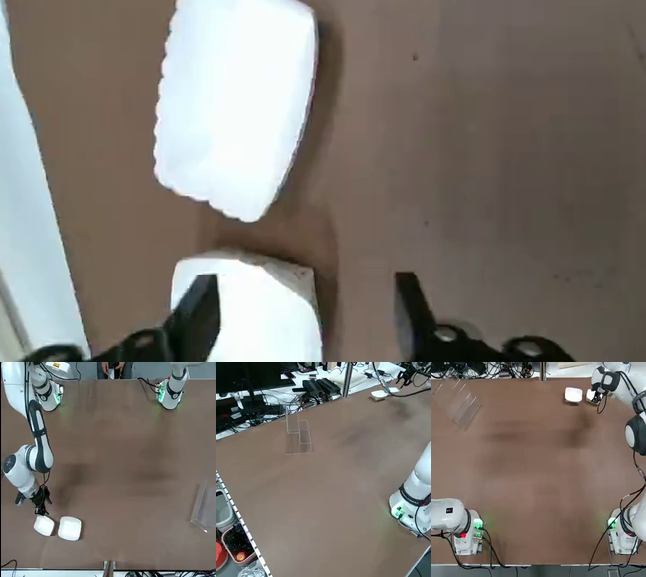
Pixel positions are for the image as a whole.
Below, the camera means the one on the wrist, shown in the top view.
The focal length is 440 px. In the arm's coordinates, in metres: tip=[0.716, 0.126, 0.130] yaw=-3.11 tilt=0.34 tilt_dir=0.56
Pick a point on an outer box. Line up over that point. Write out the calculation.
Outer box: at (255, 322)
Spot straight below the gripper: (378, 169)
Gap right in the picture ≈ -0.070 m
Gap up in the picture ≈ -0.100 m
Picture right, in the arm's axes = (cos(yaw), sin(yaw)) = (cos(-3.11), sin(-3.11)) = (-1.000, -0.032)
Picture up, in the arm's axes = (-sin(yaw), cos(yaw)) = (0.032, -1.000)
Move = gap right × picture right + gap up × picture up = -0.070 × (-1.000, -0.032) + (-0.100) × (0.032, -1.000) = (0.067, 0.102) m
Target = tip + move = (0.716, 0.126) + (0.067, 0.102) = (0.783, 0.228) m
Length of the move = √(0.067² + 0.102²) = 0.122 m
Lined up before the move (within 0.02 m)? 0.122 ≥ 0.02, so no
